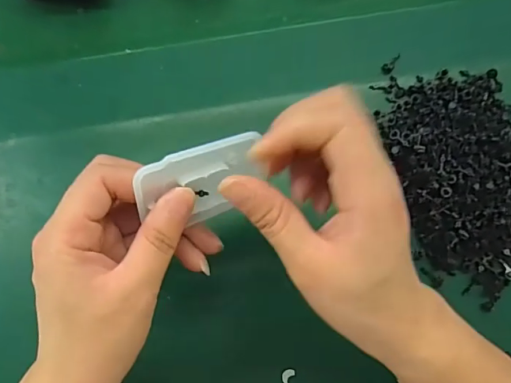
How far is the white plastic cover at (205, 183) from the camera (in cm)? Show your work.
Edges: (135, 202), (261, 166)
Physical span ~ 6.4 cm
Span in the image = sqrt((261 - 135)**2 + (202 - 166)**2) = 131 px
Focal length ~ 450 px
Distance from the camera = focal length * physical span / span in the image = 450 * 6.4 / 131 = 22.0 cm
